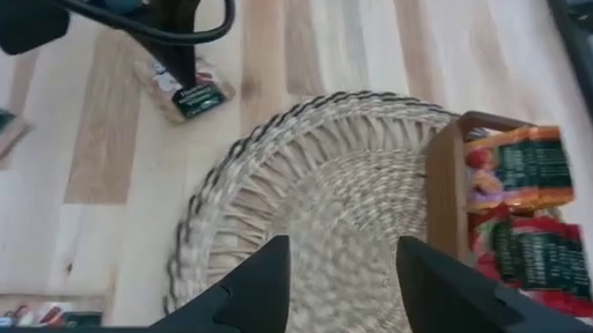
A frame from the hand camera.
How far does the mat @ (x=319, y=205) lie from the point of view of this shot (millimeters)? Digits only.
322
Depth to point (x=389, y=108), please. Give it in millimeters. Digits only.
376
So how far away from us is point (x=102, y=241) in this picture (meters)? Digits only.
0.284
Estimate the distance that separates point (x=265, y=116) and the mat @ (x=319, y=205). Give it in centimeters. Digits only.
9.8
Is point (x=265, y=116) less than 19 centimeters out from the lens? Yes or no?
no
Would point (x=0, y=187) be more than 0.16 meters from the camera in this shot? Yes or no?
yes
